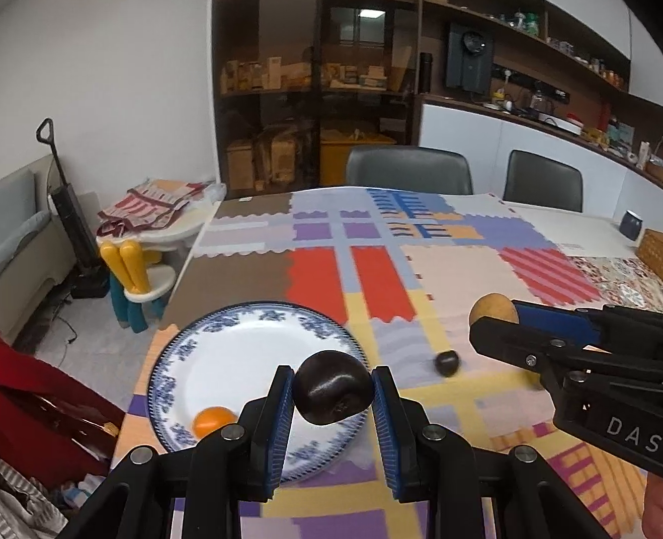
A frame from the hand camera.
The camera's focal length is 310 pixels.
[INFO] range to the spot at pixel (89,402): 31.8 cm
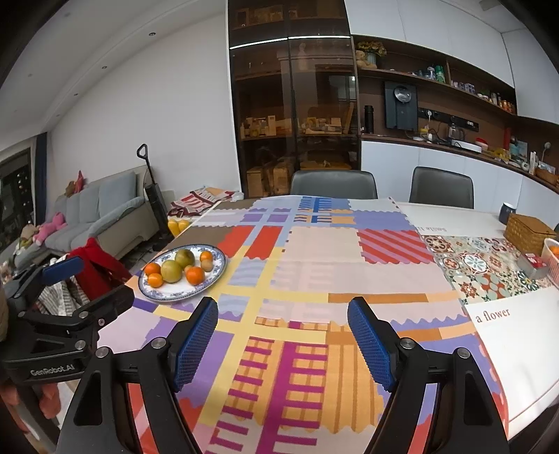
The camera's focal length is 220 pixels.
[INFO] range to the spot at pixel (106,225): 138.4 cm
